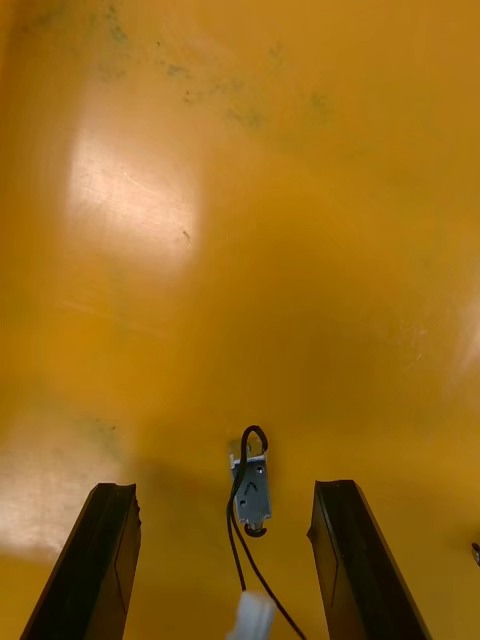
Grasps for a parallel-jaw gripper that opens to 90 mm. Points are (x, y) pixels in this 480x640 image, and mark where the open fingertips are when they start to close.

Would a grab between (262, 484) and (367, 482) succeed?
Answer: No

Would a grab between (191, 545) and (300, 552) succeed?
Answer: No

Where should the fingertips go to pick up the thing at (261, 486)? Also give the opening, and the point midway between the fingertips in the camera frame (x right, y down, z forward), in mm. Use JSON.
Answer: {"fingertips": [[194, 475], [306, 478]], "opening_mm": 35, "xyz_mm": [6, 51, 120]}

